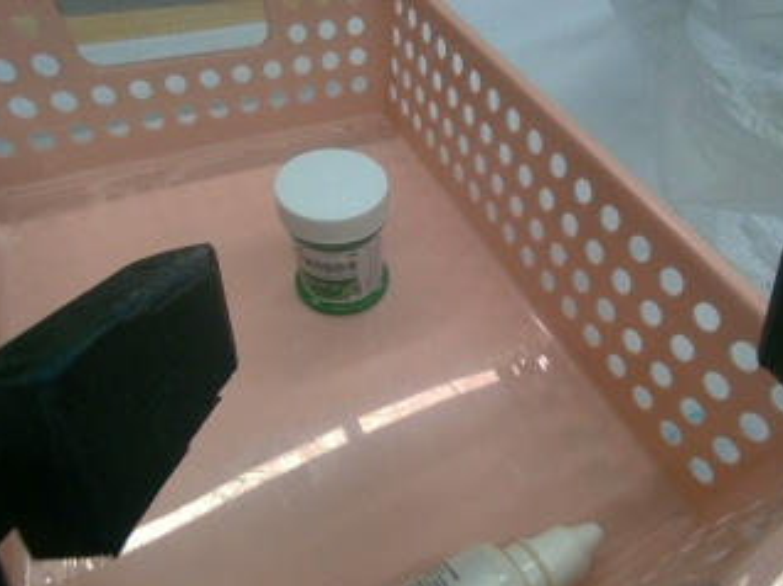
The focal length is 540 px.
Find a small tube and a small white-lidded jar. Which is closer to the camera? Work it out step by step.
Small tube: at (545, 562), depth ≈ 14.7 cm
Small white-lidded jar: at (331, 183), depth ≈ 19.2 cm
Depths: 14.7 < 19.2
Closer: small tube
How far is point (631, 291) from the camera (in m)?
0.179
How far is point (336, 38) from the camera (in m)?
0.269
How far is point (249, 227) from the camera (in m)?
0.246
